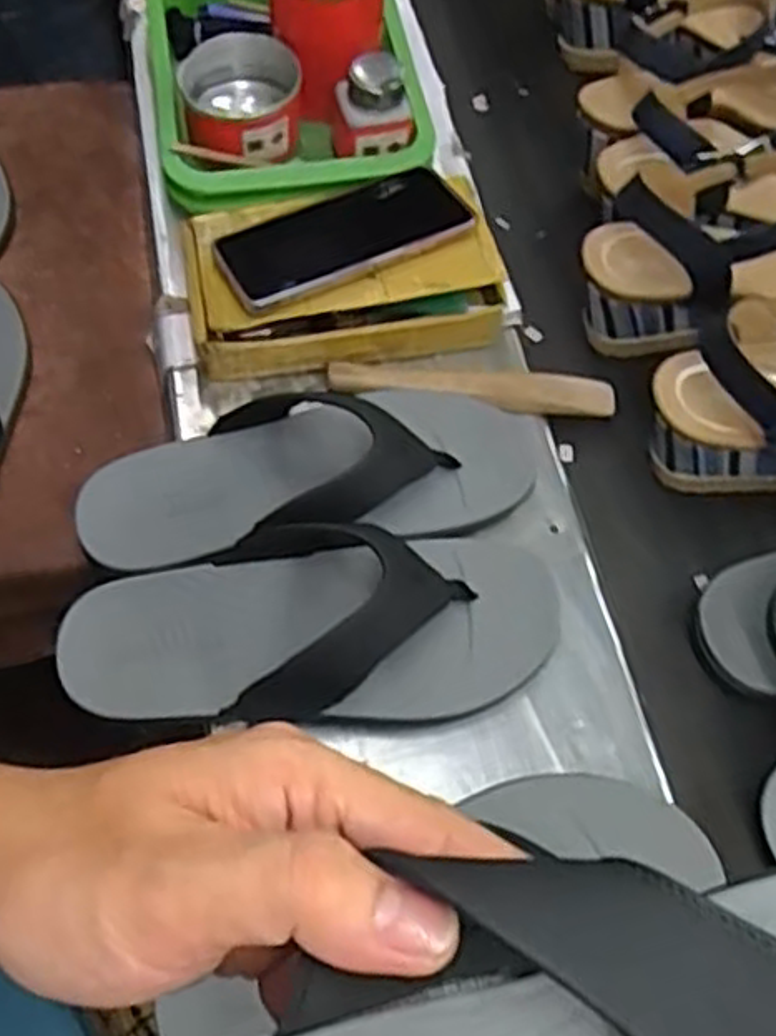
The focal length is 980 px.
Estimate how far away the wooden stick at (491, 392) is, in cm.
64.3
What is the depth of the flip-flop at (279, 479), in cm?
58.3
